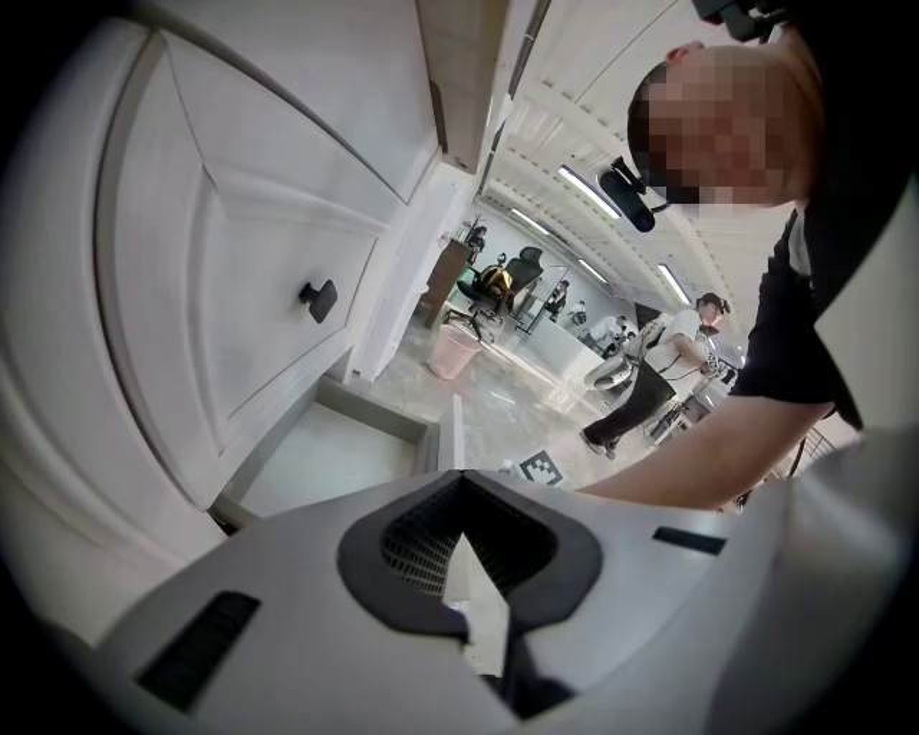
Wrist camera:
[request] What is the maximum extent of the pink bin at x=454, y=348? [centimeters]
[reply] 33.7 cm.
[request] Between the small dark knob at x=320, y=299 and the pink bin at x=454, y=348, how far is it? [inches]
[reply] 42.4 in.
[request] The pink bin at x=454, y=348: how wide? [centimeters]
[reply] 21.9 cm.
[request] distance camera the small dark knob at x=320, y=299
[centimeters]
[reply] 14.5 cm.
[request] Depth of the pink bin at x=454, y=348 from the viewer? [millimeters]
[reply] 1219 mm.
